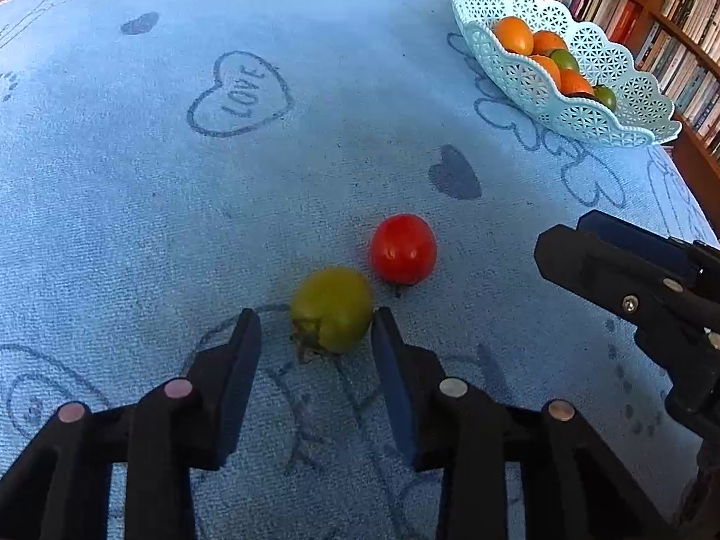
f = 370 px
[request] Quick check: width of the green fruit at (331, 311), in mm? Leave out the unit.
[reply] 27
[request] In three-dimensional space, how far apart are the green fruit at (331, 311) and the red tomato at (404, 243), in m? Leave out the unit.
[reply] 0.040
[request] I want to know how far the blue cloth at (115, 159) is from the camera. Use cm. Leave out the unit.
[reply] 15.9
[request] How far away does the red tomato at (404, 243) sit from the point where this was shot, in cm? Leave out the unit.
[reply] 13.2
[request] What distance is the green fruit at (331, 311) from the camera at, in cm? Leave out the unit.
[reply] 11.1
